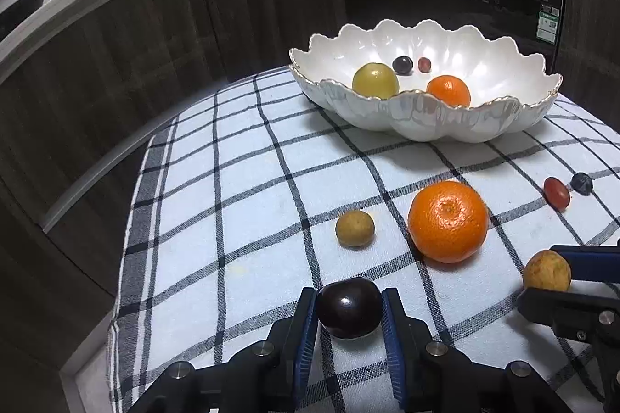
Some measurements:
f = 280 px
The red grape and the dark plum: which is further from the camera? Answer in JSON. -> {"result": "red grape"}
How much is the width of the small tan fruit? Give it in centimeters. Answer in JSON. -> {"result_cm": 2.4}
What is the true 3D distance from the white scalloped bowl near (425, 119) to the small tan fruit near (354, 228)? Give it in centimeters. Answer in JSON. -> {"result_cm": 9.1}
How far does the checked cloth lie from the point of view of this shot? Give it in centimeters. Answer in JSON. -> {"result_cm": 23.4}
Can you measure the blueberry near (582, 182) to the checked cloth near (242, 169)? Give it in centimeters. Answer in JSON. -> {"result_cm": 29.8}
